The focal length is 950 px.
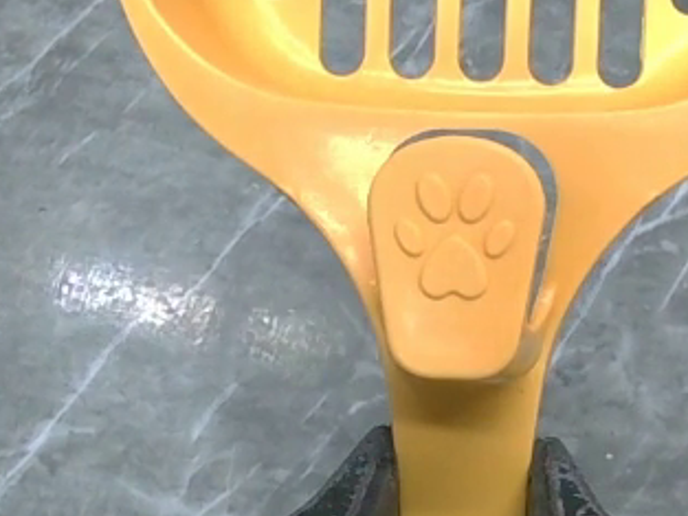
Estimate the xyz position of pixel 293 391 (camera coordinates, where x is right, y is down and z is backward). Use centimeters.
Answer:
(-1.9, 5.4, -38.5)

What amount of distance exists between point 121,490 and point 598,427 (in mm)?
193

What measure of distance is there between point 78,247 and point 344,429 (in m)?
0.124

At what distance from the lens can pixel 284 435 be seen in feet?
1.250

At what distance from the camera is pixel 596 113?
123 millimetres

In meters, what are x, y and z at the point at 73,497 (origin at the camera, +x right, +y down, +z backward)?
(-0.099, 0.090, -0.369)

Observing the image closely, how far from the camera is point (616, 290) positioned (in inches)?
16.04

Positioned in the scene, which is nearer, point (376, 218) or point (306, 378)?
point (376, 218)

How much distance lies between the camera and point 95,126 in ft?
1.317

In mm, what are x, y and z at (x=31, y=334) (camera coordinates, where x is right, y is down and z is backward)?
(-115, 30, -381)

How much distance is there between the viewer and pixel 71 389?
14.89 inches

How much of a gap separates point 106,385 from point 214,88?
267 mm

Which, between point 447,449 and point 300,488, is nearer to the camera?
point 447,449

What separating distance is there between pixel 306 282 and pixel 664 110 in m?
0.283

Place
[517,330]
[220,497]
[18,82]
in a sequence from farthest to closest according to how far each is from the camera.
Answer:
[18,82] → [220,497] → [517,330]

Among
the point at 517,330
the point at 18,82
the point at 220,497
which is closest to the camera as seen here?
the point at 517,330

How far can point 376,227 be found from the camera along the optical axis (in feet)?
0.372

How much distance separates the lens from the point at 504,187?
4.37 inches

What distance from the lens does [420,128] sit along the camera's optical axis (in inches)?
5.05

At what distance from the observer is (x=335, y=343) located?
39.1 centimetres

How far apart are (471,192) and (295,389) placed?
0.283 meters

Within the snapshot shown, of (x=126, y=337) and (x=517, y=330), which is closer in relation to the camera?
(x=517, y=330)

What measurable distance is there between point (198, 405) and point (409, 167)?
0.931ft
